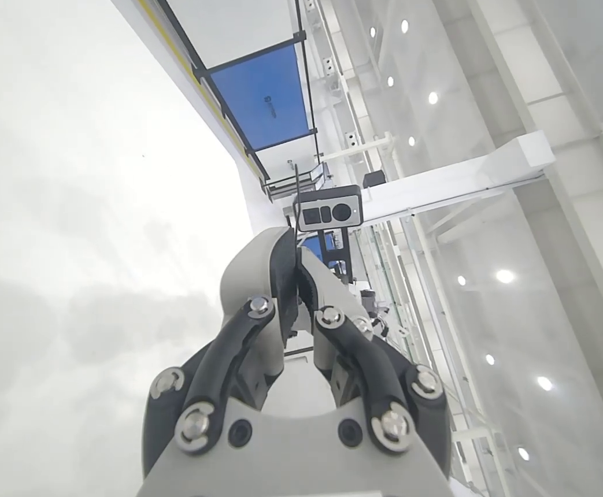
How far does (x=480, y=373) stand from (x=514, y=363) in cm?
78.5

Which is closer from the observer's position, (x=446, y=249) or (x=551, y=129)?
(x=551, y=129)

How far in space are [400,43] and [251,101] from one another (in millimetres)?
3775

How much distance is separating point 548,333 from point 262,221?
3.773 m

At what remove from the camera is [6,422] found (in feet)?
0.433

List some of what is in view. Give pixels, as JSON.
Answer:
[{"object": "zip tie", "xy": [296, 196]}]

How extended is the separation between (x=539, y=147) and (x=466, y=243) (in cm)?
174.1

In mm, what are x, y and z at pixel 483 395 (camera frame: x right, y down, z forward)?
(3039, 2460, 4412)

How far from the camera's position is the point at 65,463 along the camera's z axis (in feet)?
0.504

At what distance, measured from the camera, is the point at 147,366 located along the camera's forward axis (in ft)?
0.795

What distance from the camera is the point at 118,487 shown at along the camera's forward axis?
182 millimetres

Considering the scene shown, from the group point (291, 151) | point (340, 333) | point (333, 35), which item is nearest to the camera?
point (340, 333)

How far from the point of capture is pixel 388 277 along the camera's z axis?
525.8cm

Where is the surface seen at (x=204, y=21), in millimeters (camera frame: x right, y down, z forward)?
(-715, -1667, 1874)

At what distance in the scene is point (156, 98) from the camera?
15.35 inches

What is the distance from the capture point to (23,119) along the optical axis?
0.183m

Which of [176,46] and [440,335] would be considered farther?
[440,335]

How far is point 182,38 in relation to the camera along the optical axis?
1.952 meters
